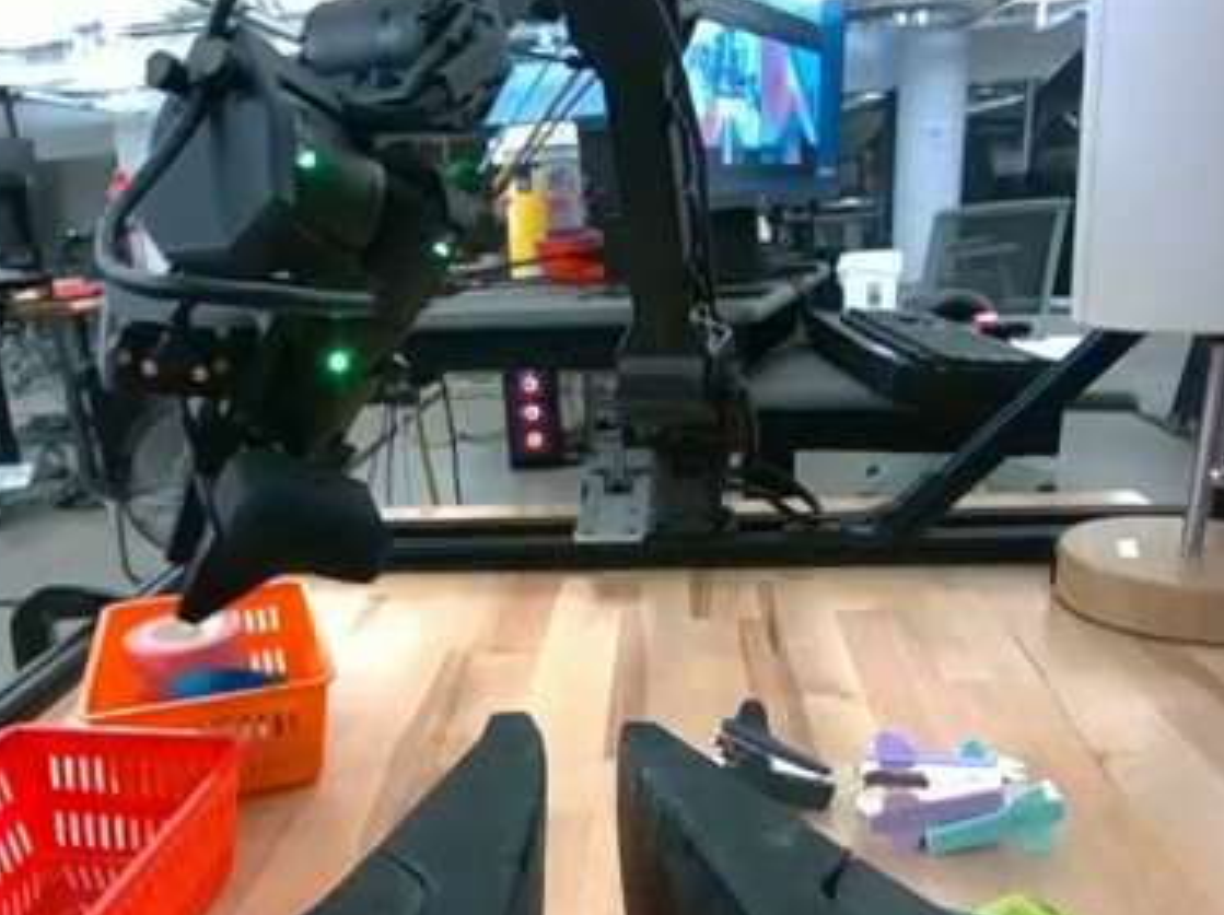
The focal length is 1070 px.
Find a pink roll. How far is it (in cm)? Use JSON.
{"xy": [168, 647], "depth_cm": 57.9}
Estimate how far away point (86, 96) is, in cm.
451.8
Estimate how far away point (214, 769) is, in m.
0.44
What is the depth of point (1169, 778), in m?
0.51
